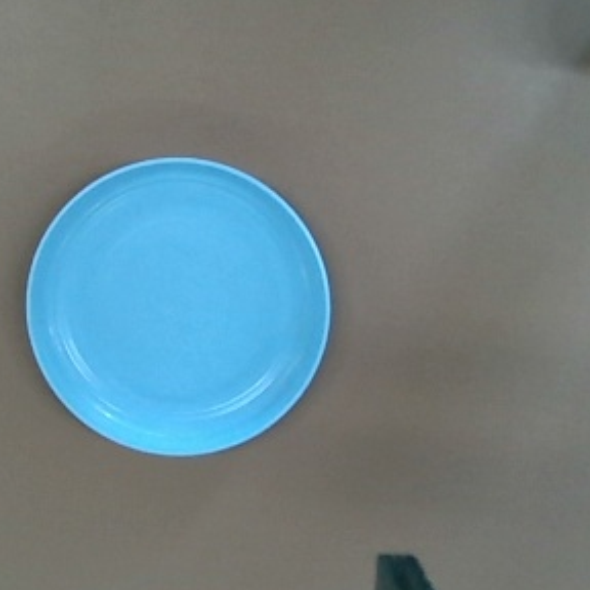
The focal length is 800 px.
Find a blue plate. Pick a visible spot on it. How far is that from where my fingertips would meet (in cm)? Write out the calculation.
Where the fingertips would meet: at (149, 572), depth ~ 16.4 cm
Blue plate: at (177, 281), depth ~ 53.5 cm
Forward = object depth - fingertip depth = 53.5 - 16.4 = 37.1 cm
Right of the fingertips ~ -0.6 cm
Down from the fingertips ~ -6.1 cm
Total distance = sqrt(forward**2 + right**2 + down**2) = sqrt(37.1**2 + (-0.6)**2 + (-6.1)**2) = 37.6 cm
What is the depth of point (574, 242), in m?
0.528
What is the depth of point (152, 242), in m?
0.530
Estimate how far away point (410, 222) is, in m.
0.528
